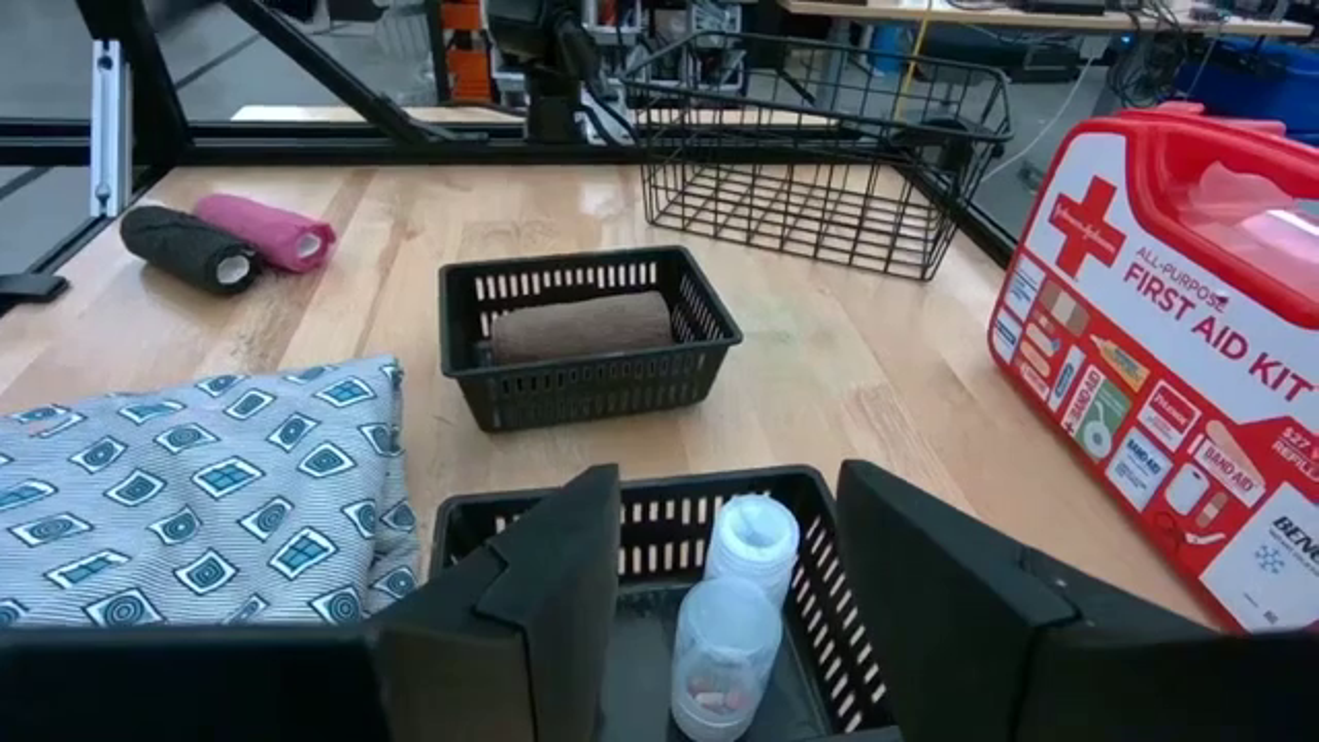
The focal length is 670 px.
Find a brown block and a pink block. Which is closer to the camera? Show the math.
Brown block: pixel (582, 326), depth ≈ 39.5 cm
Pink block: pixel (264, 229), depth ≈ 47.8 cm
Comparison: 39.5 < 47.8
Answer: brown block
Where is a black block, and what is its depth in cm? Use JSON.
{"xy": [188, 246], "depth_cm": 44.8}
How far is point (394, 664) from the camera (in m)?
0.036
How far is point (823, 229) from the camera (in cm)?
59.1
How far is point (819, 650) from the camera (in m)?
0.258
